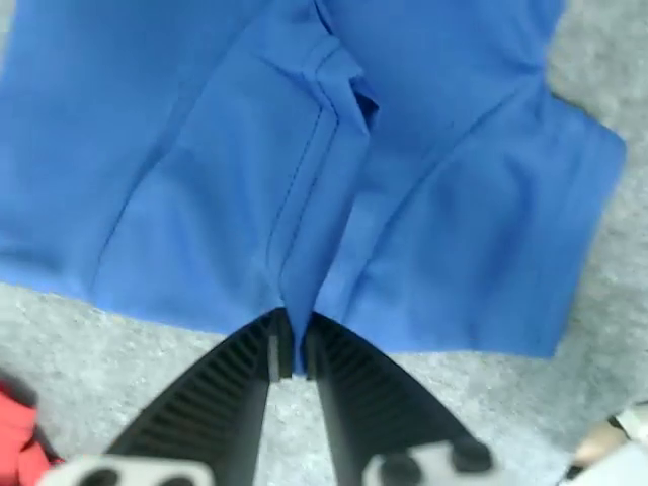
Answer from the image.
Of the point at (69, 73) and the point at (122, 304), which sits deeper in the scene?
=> The point at (122, 304).
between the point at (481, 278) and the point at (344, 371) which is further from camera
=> The point at (481, 278).
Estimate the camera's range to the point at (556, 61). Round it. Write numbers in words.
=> Seven inches.
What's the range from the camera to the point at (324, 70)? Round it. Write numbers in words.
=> Six inches.
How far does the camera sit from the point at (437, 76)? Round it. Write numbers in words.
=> Six inches.
